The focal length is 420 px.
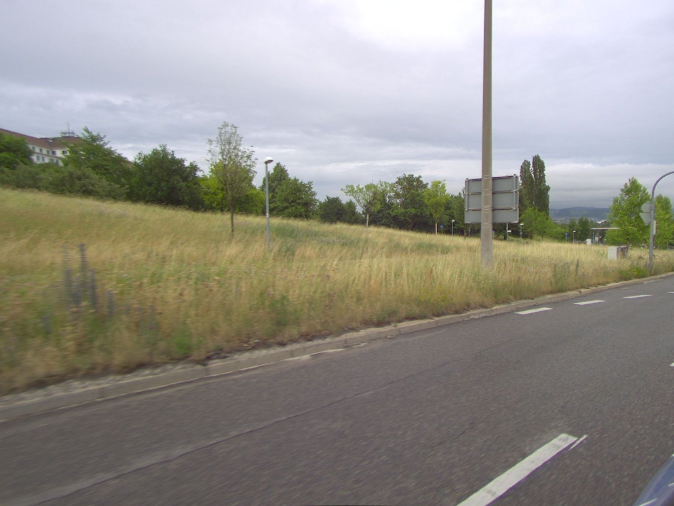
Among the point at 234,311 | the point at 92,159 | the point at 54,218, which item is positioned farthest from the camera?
the point at 92,159

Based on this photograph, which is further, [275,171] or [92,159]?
[275,171]

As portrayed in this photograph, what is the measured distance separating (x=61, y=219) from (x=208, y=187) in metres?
43.2

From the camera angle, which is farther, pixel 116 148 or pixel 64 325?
pixel 116 148

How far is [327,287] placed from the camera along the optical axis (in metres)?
8.25

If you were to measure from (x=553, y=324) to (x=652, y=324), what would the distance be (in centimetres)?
188

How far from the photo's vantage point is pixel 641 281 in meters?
18.3

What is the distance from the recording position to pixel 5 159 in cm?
5541

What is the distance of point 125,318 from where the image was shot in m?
5.30

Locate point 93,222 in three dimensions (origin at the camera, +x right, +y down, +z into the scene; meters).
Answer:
(-10.67, -1.31, 18.70)

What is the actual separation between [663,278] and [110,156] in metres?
56.5

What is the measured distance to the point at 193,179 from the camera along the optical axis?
57.1 m

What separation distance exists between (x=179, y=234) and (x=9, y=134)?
56973 millimetres

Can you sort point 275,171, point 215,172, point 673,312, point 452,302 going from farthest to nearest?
point 275,171 → point 215,172 → point 673,312 → point 452,302

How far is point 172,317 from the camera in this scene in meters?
6.04

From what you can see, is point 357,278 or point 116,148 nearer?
point 357,278

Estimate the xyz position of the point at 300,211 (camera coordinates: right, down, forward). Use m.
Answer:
(-4.33, -4.78, 50.37)

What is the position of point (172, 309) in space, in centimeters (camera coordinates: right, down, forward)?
(-218, 72, 565)

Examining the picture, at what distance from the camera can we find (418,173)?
76916mm

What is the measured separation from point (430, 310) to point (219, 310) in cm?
405

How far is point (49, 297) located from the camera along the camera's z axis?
16.6ft

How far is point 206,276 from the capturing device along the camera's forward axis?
8.20 meters

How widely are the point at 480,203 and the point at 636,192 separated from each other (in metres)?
36.9
